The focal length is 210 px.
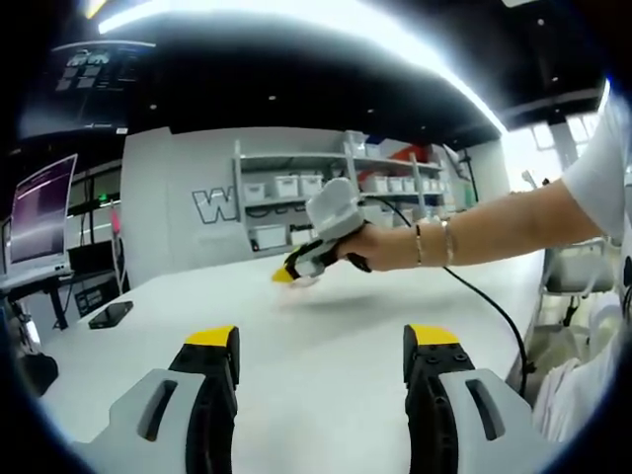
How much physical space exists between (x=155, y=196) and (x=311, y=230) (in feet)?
7.353

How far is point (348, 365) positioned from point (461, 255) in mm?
202

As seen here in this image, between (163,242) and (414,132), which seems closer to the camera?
(163,242)

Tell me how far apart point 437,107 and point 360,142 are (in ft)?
6.082

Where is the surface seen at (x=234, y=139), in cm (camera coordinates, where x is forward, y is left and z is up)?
(281.0, 132.5, 151.5)

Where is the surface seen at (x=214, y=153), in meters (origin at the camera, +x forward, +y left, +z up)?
(2.650, 1.558, 1.243)

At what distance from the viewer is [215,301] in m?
0.402

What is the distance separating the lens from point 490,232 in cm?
20.4

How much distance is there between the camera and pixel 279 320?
28.1cm

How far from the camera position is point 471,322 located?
0.546 feet

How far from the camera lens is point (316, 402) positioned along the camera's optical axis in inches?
4.56

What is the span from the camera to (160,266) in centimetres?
212.2

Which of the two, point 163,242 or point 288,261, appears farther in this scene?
point 163,242

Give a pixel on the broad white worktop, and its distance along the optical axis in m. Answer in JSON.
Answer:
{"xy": [326, 337], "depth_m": 0.217}

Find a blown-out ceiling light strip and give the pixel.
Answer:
[326, 22]

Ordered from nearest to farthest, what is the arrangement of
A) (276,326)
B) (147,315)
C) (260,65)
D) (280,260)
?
(276,326), (147,315), (280,260), (260,65)

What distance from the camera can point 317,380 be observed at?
0.142 m

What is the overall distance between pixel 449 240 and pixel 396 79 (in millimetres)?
3300

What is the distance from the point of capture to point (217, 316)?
12.22 inches
